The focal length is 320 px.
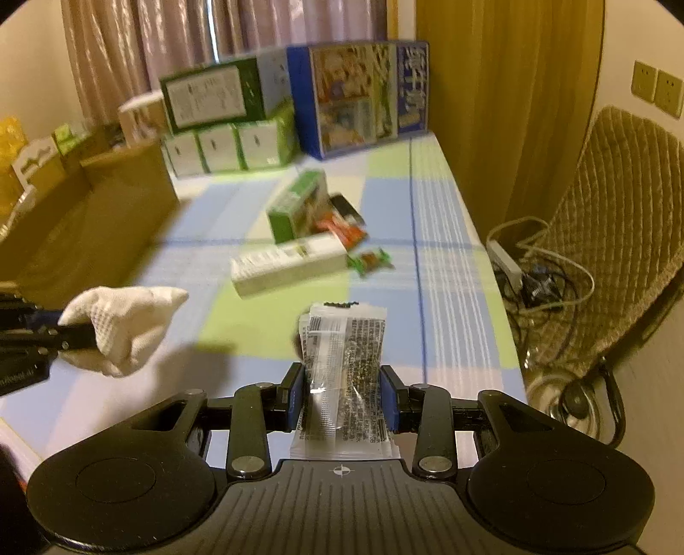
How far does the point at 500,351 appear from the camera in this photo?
273mm

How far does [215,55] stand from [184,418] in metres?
1.703

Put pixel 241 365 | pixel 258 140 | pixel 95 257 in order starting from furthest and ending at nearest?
pixel 258 140
pixel 95 257
pixel 241 365

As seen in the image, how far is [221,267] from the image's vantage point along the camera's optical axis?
0.381 meters

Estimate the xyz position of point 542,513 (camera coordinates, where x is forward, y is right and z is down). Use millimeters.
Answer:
(37, 35, 38)

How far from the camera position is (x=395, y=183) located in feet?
1.616

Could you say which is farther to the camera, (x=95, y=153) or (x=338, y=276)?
(x=95, y=153)

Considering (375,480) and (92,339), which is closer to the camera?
(375,480)

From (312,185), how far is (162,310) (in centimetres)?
25.8

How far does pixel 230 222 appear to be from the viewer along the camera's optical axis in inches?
17.61

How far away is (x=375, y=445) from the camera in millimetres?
120

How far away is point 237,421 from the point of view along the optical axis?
0.074 meters

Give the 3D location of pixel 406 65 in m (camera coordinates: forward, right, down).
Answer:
(0.506, 0.129, -0.455)

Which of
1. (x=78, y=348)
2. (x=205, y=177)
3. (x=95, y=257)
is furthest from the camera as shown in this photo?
(x=205, y=177)

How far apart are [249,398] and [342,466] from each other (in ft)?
0.133

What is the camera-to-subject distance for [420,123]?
0.620 metres

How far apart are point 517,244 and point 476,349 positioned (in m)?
0.743

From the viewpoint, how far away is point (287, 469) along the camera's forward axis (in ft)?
0.184

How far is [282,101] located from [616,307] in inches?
31.97

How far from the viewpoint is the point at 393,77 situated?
20.21 inches

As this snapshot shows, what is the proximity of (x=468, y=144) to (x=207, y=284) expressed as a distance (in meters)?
0.693

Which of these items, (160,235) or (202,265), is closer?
(202,265)

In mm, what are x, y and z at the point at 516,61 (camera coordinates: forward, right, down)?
(514, 410, -548)
